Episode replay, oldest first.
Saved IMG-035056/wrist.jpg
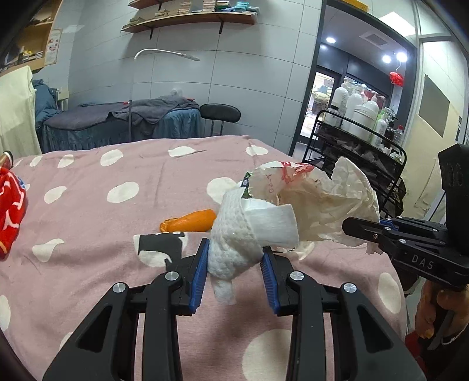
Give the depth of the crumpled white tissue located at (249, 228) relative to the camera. 0.104m
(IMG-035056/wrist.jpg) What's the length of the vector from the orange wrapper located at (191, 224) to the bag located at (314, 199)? 0.150m
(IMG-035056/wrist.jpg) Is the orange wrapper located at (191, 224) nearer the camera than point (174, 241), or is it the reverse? Point (174, 241)
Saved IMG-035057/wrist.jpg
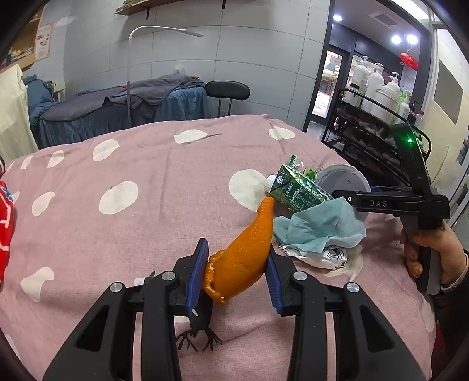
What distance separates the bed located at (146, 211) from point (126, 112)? 0.747m
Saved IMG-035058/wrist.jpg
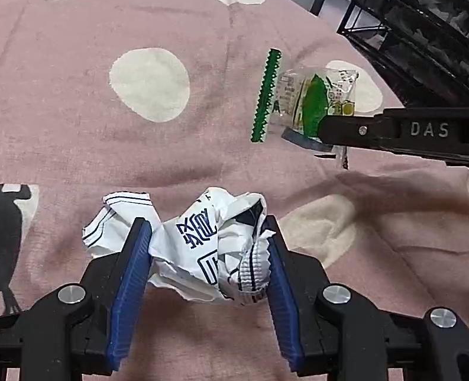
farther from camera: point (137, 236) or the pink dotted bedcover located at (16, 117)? The pink dotted bedcover located at (16, 117)
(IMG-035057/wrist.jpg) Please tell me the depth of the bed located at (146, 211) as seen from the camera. 0.208m
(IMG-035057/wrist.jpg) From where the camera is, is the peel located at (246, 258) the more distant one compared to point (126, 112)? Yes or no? No
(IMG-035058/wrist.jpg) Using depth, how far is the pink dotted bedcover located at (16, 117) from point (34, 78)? 0.044m
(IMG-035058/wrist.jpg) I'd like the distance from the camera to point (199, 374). 0.128m
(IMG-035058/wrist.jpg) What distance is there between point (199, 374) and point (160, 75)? 0.226m
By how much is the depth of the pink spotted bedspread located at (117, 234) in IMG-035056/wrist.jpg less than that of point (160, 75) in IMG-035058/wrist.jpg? 0.064m
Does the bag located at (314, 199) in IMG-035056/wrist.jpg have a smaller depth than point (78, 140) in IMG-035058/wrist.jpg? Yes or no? Yes
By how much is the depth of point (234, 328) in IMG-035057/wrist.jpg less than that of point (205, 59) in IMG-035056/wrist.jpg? 1.013m
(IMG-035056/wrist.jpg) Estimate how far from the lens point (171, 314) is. 0.054m
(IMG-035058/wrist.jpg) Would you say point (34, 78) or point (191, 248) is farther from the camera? Point (34, 78)
